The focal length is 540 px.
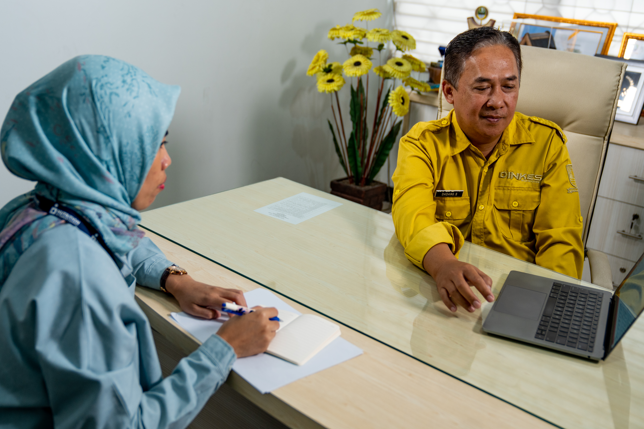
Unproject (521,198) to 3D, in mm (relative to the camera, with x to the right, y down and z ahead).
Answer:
(605, -48, 1632)

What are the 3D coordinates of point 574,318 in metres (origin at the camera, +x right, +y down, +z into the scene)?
(0.52, 0.22, 1.12)

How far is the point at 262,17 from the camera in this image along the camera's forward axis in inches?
113

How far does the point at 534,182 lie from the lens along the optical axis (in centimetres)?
163

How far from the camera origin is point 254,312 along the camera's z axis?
1.03 m

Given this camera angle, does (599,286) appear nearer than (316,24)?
Yes

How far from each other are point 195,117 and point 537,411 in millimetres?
2246

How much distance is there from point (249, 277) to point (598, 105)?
47.7 inches

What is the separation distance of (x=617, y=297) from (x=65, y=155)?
1.13 meters

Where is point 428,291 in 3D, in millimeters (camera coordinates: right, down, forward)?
(247, 179, 1248)

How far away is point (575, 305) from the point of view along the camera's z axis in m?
1.16

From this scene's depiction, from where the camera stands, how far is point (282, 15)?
2.97m

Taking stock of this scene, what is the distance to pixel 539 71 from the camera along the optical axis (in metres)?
1.74

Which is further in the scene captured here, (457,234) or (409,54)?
(409,54)

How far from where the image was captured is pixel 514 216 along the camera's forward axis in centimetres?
165

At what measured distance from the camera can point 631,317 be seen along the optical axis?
98cm

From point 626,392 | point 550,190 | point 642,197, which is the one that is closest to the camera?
point 626,392

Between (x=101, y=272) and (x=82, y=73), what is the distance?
31 cm

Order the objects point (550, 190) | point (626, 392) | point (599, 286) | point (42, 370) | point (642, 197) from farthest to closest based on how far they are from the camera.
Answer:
1. point (642, 197)
2. point (550, 190)
3. point (599, 286)
4. point (626, 392)
5. point (42, 370)

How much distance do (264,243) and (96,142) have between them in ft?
2.19

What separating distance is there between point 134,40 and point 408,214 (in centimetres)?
163

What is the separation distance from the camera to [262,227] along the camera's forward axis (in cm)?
153

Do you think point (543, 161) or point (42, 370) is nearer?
point (42, 370)
